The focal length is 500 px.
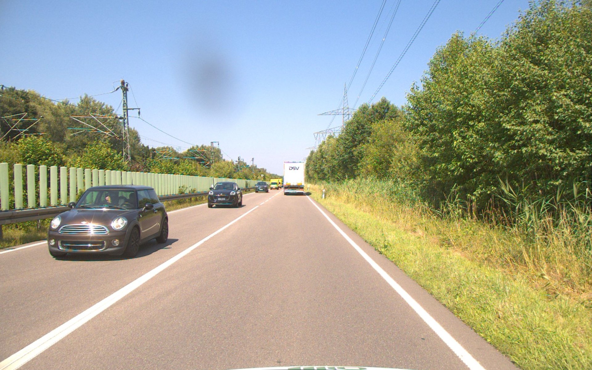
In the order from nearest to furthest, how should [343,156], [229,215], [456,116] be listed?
1. [456,116]
2. [229,215]
3. [343,156]

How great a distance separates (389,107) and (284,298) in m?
43.8

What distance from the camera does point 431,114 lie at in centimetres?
2263

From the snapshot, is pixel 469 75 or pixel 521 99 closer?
pixel 521 99

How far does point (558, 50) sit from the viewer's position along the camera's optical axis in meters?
10.9

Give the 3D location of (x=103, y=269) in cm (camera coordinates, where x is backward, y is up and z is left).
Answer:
(-885, -148, 351)

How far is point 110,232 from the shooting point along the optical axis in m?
10.6

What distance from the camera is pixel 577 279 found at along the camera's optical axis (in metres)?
7.21

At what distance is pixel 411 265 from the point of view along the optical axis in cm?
893

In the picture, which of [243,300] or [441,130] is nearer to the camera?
[243,300]

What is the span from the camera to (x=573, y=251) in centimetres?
761

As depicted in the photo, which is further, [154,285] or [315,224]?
[315,224]

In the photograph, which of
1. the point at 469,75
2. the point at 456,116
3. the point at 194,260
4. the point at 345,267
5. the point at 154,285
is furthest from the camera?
the point at 456,116

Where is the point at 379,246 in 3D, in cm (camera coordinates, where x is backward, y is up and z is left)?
(-1181, -145, -186)

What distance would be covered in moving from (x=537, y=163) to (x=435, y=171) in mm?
9580

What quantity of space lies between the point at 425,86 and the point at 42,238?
16.3 m

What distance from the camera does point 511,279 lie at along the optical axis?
7880 mm

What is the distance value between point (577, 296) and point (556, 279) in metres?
0.69

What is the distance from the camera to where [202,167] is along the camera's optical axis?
198 ft

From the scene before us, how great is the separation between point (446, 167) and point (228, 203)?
14424mm

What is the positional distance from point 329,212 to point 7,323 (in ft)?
69.3

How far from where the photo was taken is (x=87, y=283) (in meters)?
7.69

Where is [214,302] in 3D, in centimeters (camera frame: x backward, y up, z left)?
(-646, -148, 112)
